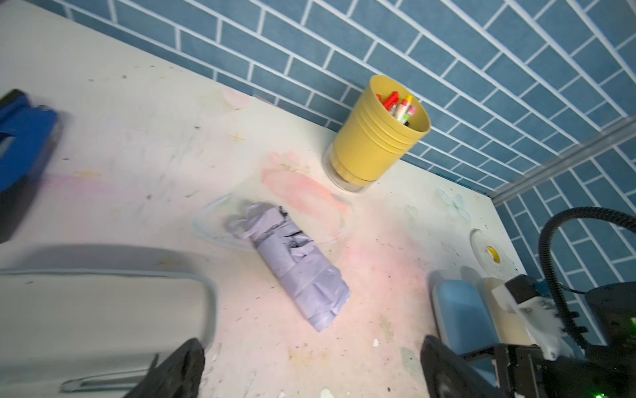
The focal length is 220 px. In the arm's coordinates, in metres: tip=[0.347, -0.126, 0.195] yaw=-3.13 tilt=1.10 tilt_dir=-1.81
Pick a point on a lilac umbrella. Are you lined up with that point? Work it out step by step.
Lilac umbrella: at (295, 272)
Going straight down, the gripper lands at: (233, 356)
Gap right in the picture ≈ 0.054 m
Gap up in the picture ≈ 0.081 m
Picture right, in the arm's axes = (cos(yaw), sin(yaw)) = (cos(-3.13), sin(-3.13)) = (-1.000, -0.012)
Picture up, in the arm's axes = (-sin(yaw), cos(yaw)) = (0.012, -1.000)
Move = gap right · picture right + gap up · picture up = 0.054 · (-1.000, -0.012) + 0.081 · (0.012, -1.000) = (-0.053, -0.082) m
New position = tip + move = (0.347, -0.126) + (-0.053, -0.082) = (0.294, -0.208) m
Distance to move = √((-0.053)² + (-0.082)²) = 0.098 m
Lined up (within 0.02 m)? 0.098 ≥ 0.02, so no
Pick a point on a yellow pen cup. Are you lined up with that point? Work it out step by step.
Yellow pen cup: at (375, 137)
Going straight down, the gripper lands at: (233, 356)
Gap right in the picture ≈ 0.139 m
Gap up in the picture ≈ 0.262 m
Picture right, in the arm's axes = (cos(yaw), sin(yaw)) = (cos(-3.13), sin(-3.13)) = (-1.000, -0.012)
Picture up, in the arm's axes = (-sin(yaw), cos(yaw)) = (0.012, -1.000)
Move = gap right · picture right + gap up · picture up = 0.139 · (-1.000, -0.012) + 0.262 · (0.012, -1.000) = (-0.136, -0.264) m
New position = tip + move = (0.347, -0.126) + (-0.136, -0.264) = (0.211, -0.390) m
Distance to move = √((-0.136)² + (-0.264)²) = 0.297 m
Lined up (within 0.02 m)? 0.297 ≥ 0.02, so no
